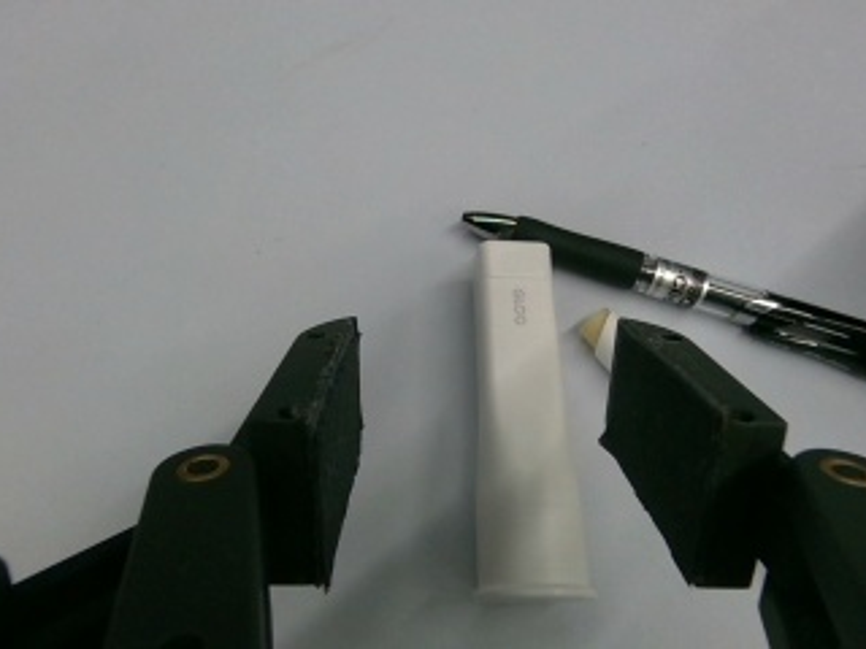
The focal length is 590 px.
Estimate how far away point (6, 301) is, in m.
0.166
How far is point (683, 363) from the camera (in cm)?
8.3
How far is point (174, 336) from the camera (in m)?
0.164
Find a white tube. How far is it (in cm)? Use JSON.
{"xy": [529, 509], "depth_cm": 12.5}
